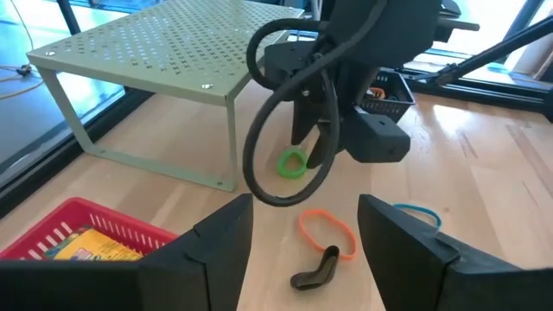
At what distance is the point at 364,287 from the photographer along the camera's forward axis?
0.262 metres

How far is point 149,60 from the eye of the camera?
11.27 inches

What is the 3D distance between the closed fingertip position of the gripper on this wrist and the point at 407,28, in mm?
133

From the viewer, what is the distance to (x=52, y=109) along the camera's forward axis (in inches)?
74.99

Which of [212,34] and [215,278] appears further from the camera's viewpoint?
[212,34]

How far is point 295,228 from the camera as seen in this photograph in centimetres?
30.7

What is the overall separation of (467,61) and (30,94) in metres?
2.657

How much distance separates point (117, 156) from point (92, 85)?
0.191 m

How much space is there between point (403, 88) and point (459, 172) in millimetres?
163

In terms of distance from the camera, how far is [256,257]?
10.94 inches

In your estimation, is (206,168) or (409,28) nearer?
(409,28)

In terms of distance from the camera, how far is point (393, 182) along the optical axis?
0.369 meters

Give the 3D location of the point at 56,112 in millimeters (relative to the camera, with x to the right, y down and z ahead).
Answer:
(-1506, -308, 1872)

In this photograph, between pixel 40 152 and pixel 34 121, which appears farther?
pixel 34 121

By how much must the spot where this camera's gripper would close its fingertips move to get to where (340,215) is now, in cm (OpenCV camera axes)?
(6.0, 4.7, 21.4)

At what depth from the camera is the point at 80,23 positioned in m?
2.872

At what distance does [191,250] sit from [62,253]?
0.225m

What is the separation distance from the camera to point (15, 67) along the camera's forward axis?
220.5 cm

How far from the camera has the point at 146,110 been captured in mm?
459

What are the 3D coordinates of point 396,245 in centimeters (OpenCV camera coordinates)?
(3.2, 2.4, 7.7)

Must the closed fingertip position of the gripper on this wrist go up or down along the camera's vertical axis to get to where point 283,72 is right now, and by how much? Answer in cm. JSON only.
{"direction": "up", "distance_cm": 8.9}

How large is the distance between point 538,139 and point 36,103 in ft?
8.617

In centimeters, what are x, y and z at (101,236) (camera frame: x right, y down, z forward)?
(-15.1, 6.6, 23.5)

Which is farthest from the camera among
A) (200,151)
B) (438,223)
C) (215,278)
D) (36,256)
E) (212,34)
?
(200,151)

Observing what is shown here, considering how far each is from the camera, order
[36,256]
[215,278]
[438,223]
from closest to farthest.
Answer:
1. [215,278]
2. [36,256]
3. [438,223]

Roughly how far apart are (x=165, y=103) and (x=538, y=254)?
54.7 cm

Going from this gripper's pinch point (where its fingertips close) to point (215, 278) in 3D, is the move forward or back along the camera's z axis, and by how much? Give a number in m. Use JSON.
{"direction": "back", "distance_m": 0.046}
